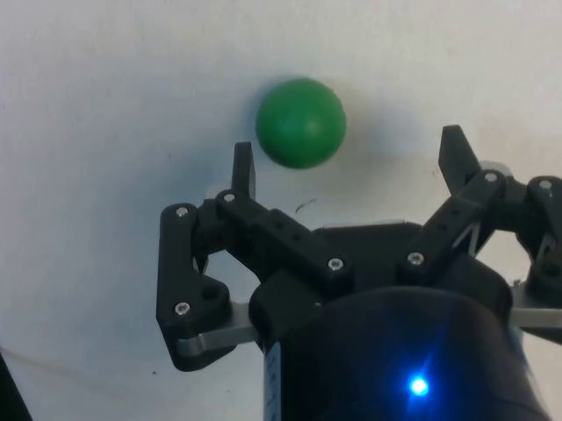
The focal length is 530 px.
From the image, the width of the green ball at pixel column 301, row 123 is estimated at 43mm.
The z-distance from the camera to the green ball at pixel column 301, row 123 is 243mm.
